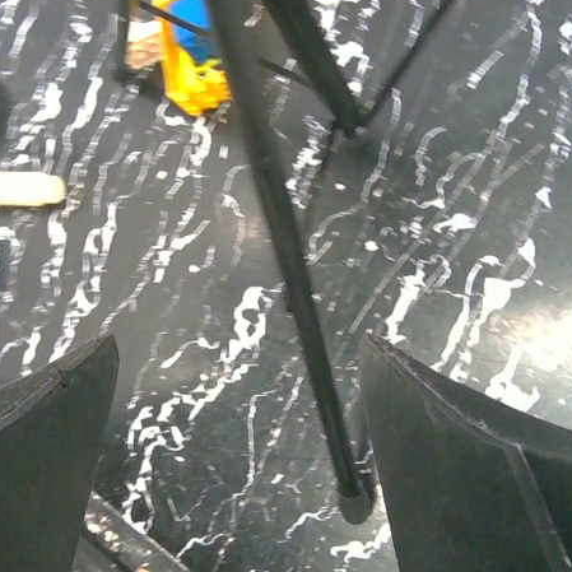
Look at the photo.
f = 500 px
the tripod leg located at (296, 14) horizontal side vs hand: right
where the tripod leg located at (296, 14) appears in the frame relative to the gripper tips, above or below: above
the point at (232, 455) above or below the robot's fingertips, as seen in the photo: below
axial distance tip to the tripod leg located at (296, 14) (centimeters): 15.2
